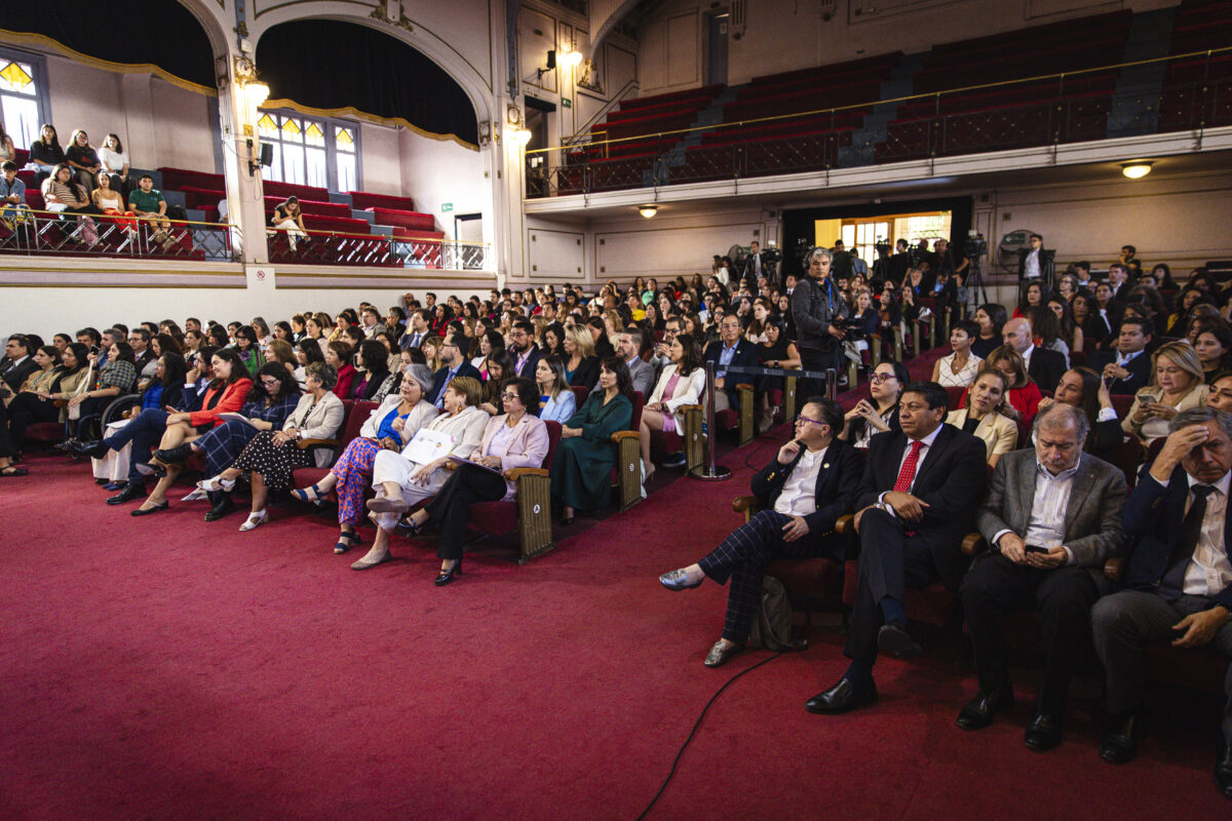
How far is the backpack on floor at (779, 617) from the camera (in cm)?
275.6
